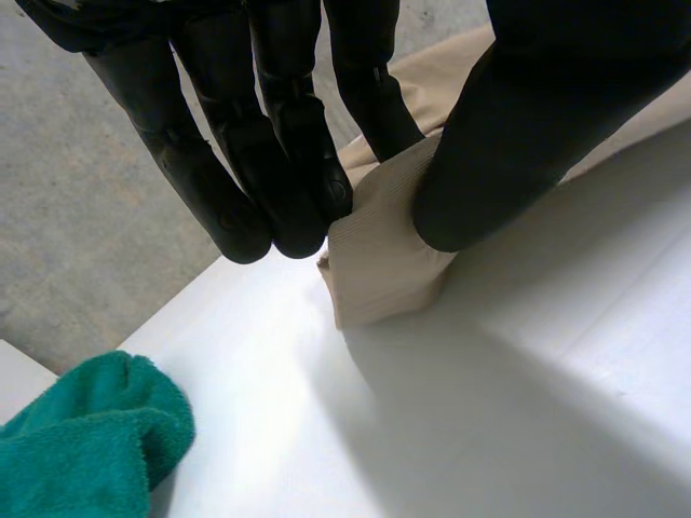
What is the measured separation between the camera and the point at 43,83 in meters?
0.52

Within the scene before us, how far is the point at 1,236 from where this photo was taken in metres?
0.55

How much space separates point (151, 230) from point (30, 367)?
25.9cm

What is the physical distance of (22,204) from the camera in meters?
0.55

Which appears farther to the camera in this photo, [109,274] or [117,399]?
[109,274]

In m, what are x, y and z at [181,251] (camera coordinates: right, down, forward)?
(-0.247, -0.016, 0.635)

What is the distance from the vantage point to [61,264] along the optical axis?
1.911 feet

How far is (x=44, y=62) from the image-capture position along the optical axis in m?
0.52

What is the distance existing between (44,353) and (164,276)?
197 millimetres

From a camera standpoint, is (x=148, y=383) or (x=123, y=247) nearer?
(x=148, y=383)

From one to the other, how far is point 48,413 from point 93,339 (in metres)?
0.36

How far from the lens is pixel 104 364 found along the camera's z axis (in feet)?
1.13

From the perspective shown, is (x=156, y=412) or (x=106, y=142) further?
(x=106, y=142)

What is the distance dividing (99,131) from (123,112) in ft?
0.13

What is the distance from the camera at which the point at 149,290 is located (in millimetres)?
633

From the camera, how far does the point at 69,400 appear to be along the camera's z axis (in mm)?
309

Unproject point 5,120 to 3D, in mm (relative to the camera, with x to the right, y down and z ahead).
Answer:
(-422, -176, 520)

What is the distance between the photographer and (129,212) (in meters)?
0.59

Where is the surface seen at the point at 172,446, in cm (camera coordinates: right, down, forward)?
(-11.3, 12.0, 27.3)

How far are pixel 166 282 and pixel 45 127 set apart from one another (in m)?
0.25

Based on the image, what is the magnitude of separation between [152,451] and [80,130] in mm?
467
